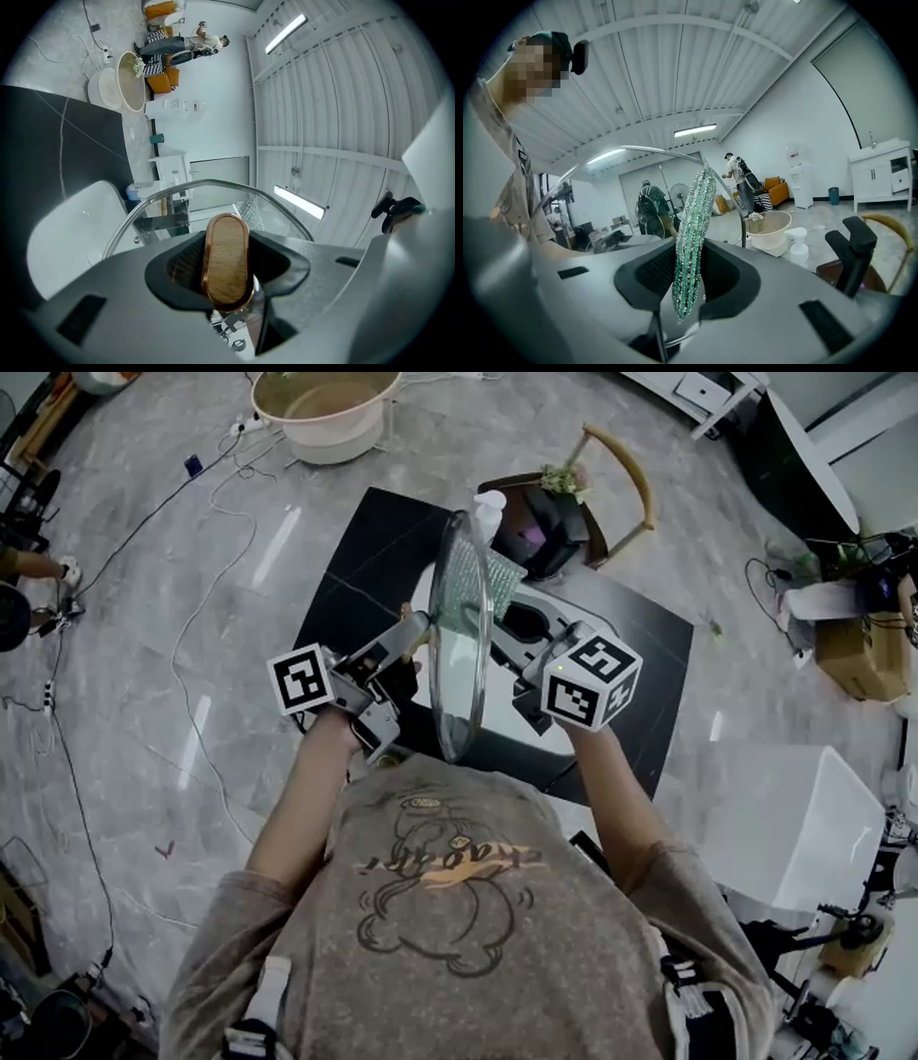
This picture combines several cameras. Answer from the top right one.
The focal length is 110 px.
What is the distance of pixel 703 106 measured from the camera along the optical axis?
2.243 meters

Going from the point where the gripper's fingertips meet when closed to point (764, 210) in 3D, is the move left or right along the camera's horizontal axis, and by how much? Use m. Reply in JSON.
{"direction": "right", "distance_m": 1.869}

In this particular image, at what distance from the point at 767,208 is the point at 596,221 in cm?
594.2

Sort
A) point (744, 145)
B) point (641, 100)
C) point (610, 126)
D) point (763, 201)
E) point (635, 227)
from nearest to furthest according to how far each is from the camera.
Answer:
point (641, 100), point (610, 126), point (763, 201), point (744, 145), point (635, 227)

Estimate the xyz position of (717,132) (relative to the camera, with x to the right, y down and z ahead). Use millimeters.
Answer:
(1029, -2100, 3873)

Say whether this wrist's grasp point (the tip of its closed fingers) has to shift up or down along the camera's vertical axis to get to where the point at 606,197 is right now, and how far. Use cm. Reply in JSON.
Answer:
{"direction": "down", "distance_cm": 42.2}

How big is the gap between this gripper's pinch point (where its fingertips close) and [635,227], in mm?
4666

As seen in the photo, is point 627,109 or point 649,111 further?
point 649,111

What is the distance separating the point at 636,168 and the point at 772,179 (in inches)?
182.61

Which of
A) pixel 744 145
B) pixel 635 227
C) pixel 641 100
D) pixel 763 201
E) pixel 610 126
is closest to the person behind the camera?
pixel 641 100

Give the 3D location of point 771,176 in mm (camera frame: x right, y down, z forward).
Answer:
(2320, -252, 2637)

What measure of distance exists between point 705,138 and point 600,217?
5413 millimetres

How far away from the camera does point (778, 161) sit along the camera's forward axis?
229.9 cm

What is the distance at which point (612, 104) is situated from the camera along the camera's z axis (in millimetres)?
1346

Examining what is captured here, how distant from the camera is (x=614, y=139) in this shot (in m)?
2.127

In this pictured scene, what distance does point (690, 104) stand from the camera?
6.849ft

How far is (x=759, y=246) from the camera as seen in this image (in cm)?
106.6

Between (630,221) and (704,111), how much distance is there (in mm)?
4544

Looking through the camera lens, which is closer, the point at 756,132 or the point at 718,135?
the point at 756,132

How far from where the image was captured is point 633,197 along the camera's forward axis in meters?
3.929

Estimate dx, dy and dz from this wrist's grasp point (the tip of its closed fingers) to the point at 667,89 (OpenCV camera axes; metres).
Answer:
(-0.414, -1.769, 1.415)

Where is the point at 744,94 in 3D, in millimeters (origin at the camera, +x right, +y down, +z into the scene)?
(1367, -2314, 2052)

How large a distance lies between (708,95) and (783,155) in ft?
7.478

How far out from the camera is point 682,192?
3408 millimetres

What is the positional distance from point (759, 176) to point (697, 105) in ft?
9.052

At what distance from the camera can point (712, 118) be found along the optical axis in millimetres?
2892

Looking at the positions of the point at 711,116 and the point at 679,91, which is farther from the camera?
the point at 711,116
